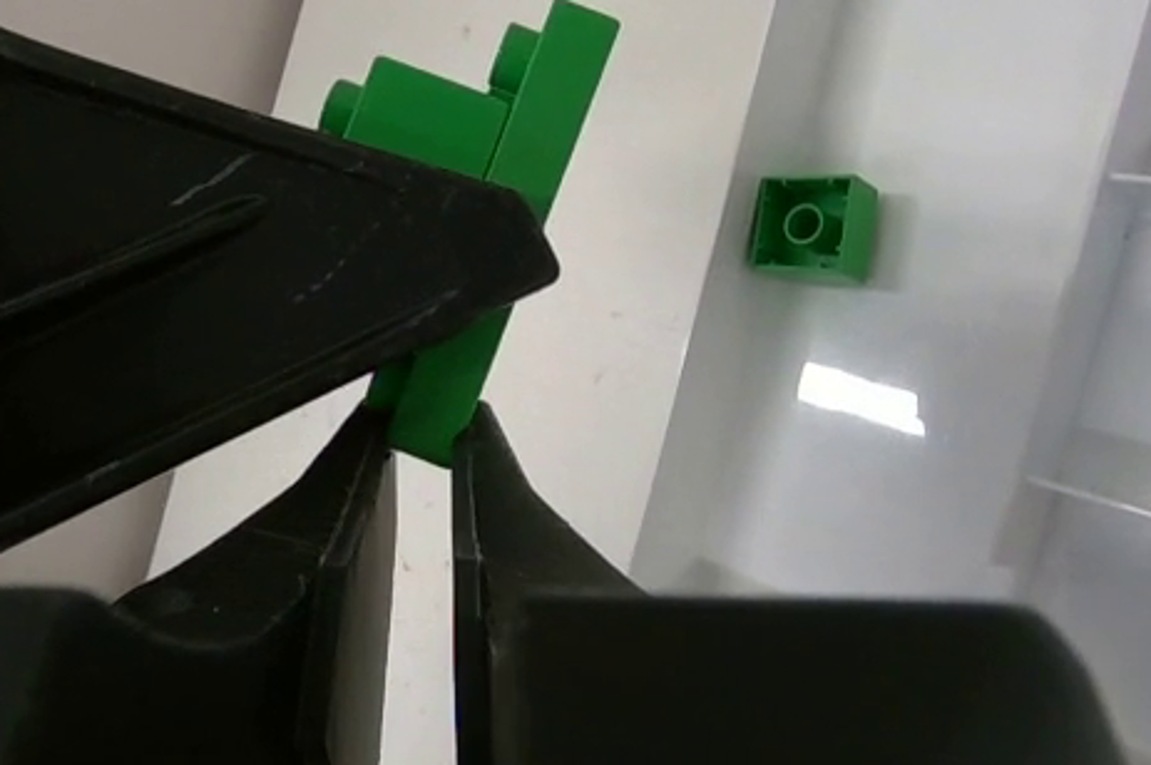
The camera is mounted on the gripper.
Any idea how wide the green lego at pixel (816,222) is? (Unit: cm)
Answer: 3.7
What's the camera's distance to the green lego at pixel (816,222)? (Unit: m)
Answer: 0.323
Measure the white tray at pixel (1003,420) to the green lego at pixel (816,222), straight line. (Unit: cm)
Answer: 8.4
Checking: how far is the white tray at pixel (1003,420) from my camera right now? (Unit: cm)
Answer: 28.1
